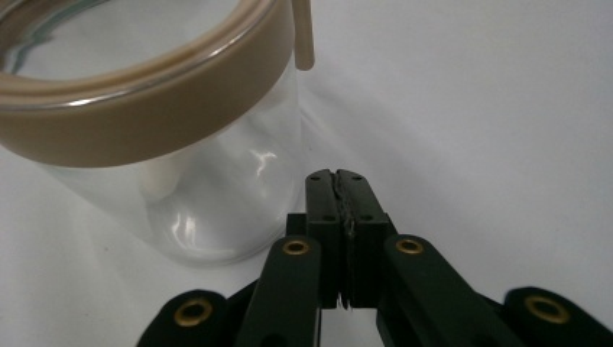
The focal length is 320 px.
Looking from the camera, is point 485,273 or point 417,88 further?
point 417,88

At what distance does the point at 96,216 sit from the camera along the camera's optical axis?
14.3 cm

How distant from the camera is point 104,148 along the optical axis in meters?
0.079

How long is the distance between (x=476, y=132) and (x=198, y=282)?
0.491 ft

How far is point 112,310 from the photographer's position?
0.121 meters

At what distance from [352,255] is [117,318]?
0.101m

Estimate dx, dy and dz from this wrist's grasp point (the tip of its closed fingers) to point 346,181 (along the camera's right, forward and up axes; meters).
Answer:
(0.003, -0.018, 0.004)

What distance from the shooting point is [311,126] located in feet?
0.545

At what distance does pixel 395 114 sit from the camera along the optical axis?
16.8 cm

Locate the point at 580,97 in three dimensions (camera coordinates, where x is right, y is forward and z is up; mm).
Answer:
(150, 171, 41)

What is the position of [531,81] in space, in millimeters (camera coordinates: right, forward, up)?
(129, 178, 52)

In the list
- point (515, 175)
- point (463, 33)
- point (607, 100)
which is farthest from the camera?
point (463, 33)

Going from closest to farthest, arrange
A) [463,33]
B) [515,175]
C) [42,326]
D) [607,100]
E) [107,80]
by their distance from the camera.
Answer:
[107,80] → [42,326] → [515,175] → [607,100] → [463,33]

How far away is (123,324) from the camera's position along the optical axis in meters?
0.118

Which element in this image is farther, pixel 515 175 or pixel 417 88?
pixel 417 88

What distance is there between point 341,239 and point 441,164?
95 millimetres

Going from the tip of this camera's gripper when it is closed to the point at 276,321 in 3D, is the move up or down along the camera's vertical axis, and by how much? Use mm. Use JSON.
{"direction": "down", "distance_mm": 17}

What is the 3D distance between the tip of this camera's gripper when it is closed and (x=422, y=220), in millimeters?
50

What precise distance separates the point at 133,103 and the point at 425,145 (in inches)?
5.30

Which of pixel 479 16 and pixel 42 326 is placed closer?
pixel 42 326

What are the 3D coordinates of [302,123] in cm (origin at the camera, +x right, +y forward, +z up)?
(-0.2, 16.7, 2.6)

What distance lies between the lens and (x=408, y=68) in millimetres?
187

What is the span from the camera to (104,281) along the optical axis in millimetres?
127

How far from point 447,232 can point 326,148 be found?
67 millimetres

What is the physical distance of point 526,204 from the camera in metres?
0.138

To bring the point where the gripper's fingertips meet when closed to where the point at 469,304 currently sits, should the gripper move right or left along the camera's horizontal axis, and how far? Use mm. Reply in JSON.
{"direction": "right", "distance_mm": 19}

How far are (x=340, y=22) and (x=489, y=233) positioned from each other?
0.162m
